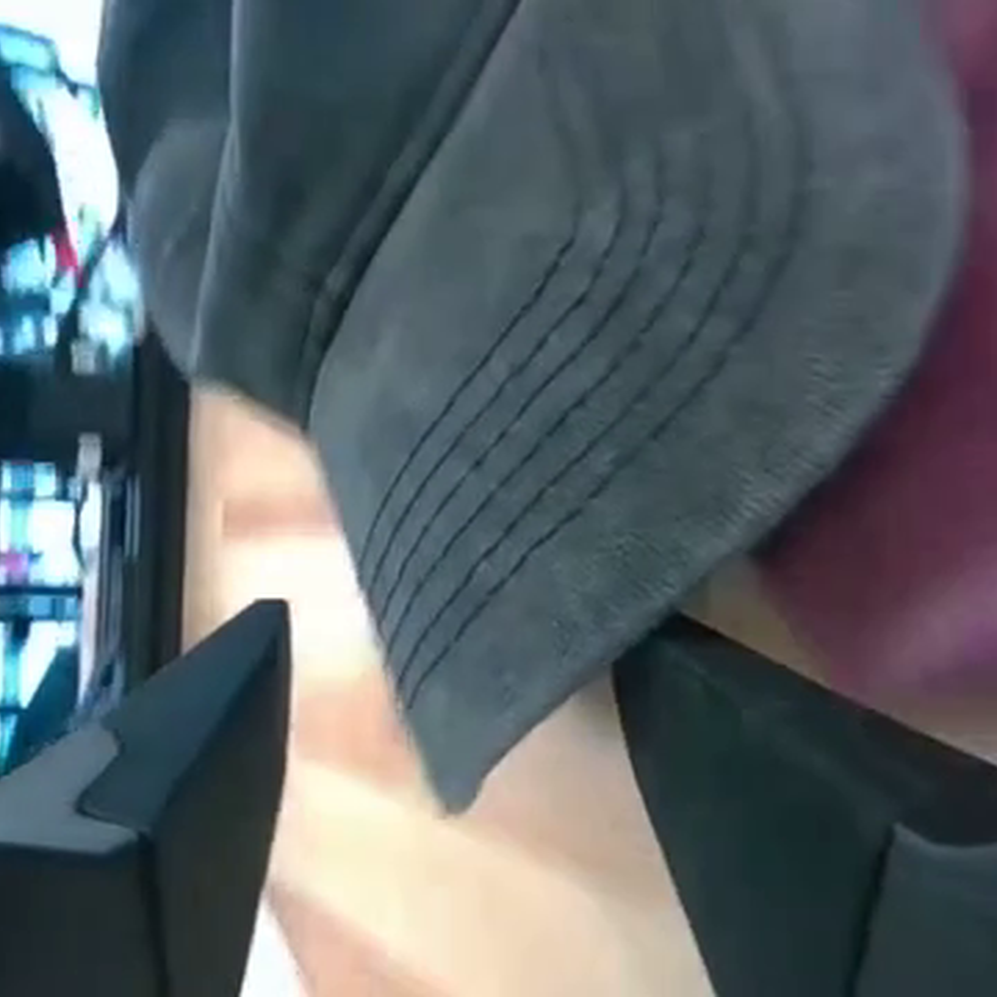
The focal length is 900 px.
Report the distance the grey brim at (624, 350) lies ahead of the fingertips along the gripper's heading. 12 mm
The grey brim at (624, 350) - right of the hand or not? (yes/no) yes
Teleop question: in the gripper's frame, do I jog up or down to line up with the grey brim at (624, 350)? up
